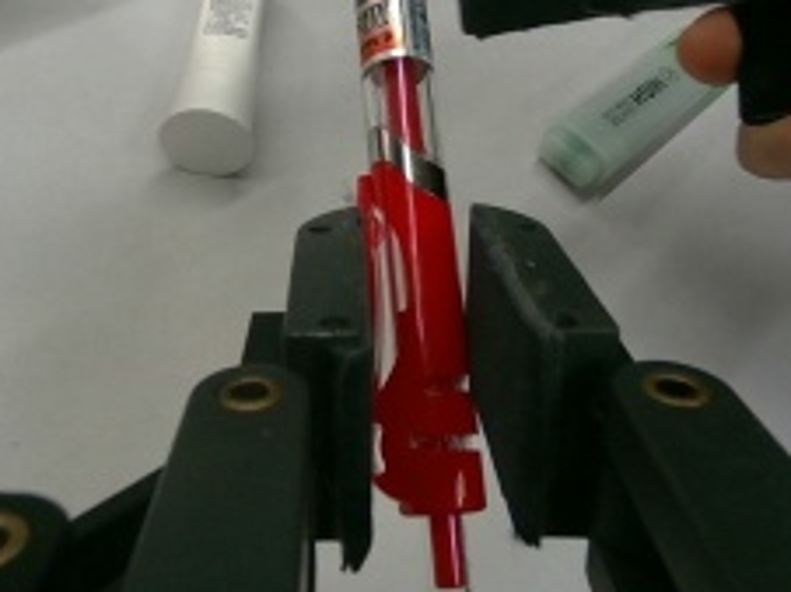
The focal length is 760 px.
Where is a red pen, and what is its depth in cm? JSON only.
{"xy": [428, 478], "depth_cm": 8.6}
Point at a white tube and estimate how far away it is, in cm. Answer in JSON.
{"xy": [208, 134], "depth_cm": 21.4}
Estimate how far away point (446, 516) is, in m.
0.085
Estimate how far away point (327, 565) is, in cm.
17.1
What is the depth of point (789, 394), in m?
0.224
